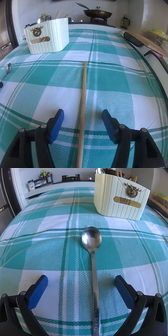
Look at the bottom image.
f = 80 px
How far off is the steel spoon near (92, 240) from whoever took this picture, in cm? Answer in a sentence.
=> The distance from the camera to the steel spoon near (92, 240) is 14.0 centimetres.
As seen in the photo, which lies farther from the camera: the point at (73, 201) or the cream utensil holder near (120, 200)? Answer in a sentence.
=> Out of the point at (73, 201) and the cream utensil holder near (120, 200), the one further from the camera is the point at (73, 201).
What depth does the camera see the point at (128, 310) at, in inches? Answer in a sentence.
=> The distance from the camera to the point at (128, 310) is 3.2 inches.
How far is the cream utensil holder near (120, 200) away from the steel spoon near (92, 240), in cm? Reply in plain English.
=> Straight-line distance, the cream utensil holder near (120, 200) to the steel spoon near (92, 240): 14.6 centimetres.
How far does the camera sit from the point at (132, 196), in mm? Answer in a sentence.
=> The depth of the point at (132, 196) is 144 millimetres.
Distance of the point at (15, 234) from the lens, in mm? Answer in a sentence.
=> Seen from the camera, the point at (15, 234) lies at a depth of 167 millimetres.
